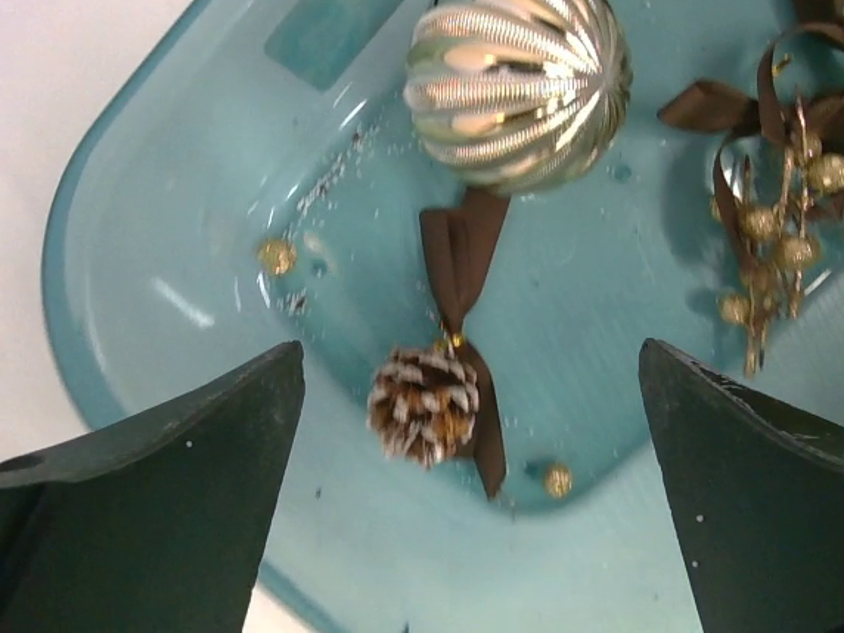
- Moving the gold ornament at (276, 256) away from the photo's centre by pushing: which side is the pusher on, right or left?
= right
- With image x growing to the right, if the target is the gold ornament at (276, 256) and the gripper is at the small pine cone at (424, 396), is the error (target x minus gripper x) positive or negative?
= negative
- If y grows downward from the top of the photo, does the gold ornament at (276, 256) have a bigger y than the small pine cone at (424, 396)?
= no
